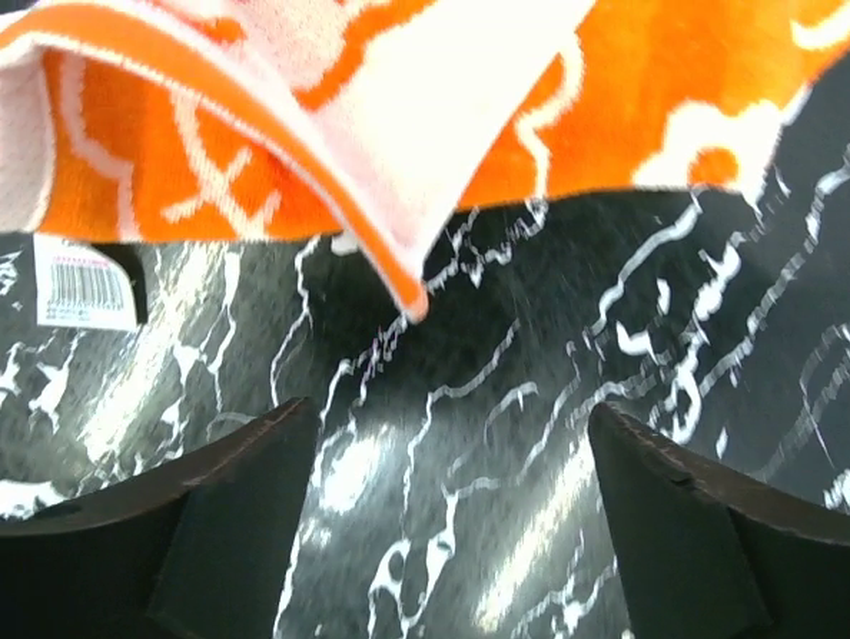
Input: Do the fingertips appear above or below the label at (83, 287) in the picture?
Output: In the picture, the fingertips are below the label at (83, 287).
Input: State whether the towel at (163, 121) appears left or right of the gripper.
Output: Relative to my fingers, the towel at (163, 121) is on my left.
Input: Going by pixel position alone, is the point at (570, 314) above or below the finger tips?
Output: The point at (570, 314) appears above the finger tips in the photo.
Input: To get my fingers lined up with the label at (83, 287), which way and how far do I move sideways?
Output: Laterally, the label at (83, 287) lies away from the gripper tips by 116 mm to the left.
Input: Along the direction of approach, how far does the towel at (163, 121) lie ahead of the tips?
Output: The gripper's remaining advance to be level with the towel at (163, 121) is 59 mm.
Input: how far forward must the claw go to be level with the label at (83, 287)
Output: Along the tool axis, the label at (83, 287) sits beyond the tool tip by 44 mm.
